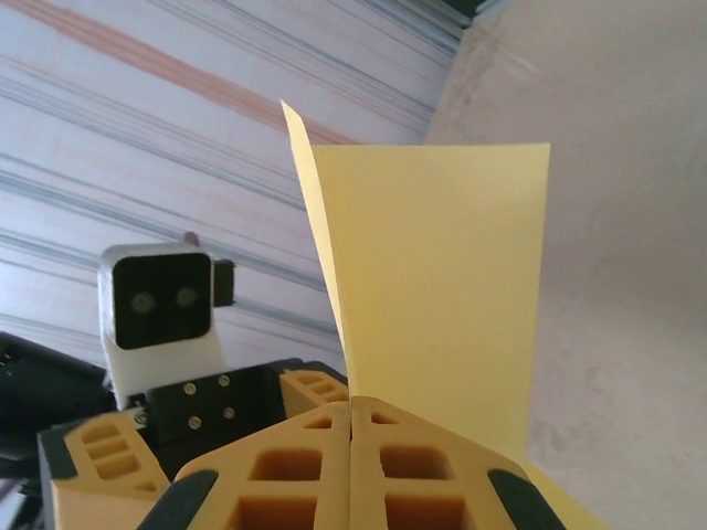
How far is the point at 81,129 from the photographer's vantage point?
583mm

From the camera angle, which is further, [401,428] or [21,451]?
[21,451]

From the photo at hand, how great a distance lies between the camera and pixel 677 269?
27.1 cm

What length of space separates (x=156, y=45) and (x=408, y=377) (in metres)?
0.64

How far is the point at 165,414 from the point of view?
7.11 inches

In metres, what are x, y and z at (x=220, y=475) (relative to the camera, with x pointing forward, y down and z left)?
(0.062, 0.031, 0.019)

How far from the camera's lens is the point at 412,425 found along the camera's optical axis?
0.256 feet

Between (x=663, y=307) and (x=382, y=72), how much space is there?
550mm

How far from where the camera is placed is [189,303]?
7.64 inches

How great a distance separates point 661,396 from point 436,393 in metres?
0.21

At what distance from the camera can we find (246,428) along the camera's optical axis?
0.20 meters

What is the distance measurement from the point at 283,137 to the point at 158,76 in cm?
18.8

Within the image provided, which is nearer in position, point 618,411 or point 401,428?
point 401,428

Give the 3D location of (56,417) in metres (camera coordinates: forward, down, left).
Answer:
(0.220, 0.079, 0.150)

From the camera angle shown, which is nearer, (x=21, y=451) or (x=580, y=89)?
(x=21, y=451)

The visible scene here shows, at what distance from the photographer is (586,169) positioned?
0.36m

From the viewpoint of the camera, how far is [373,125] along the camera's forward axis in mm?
697

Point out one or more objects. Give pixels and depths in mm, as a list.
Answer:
- paper plane (442,287): 123 mm
